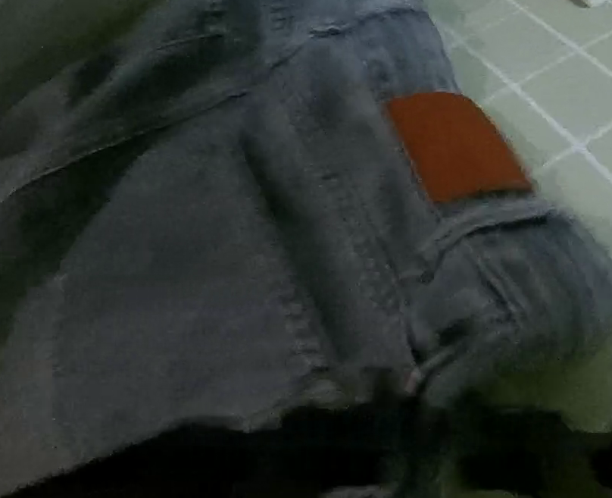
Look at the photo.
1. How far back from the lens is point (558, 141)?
7.9 inches
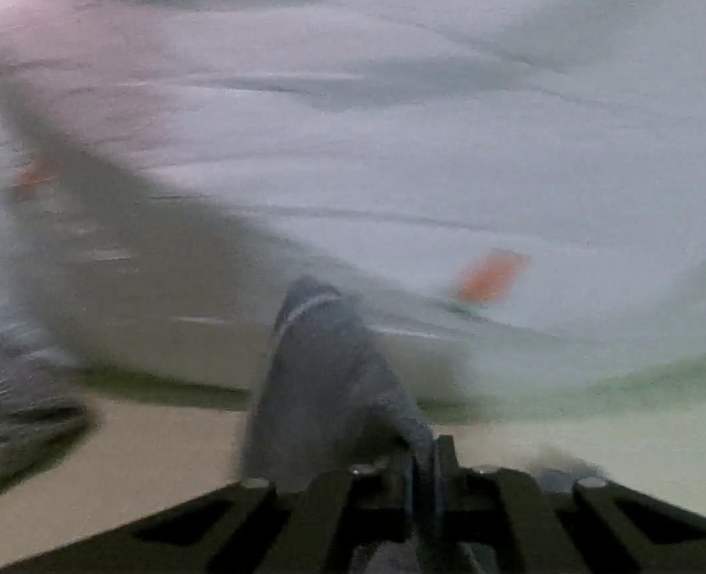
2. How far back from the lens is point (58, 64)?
14.4 inches
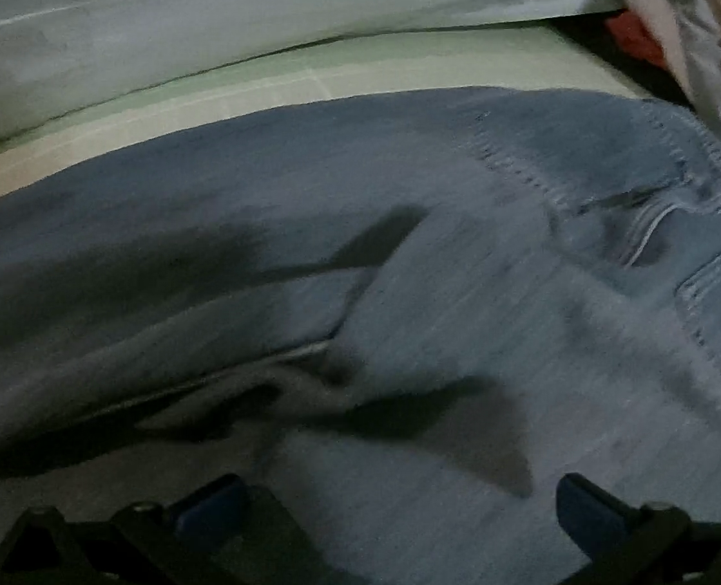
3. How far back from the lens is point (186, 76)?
14.6 inches
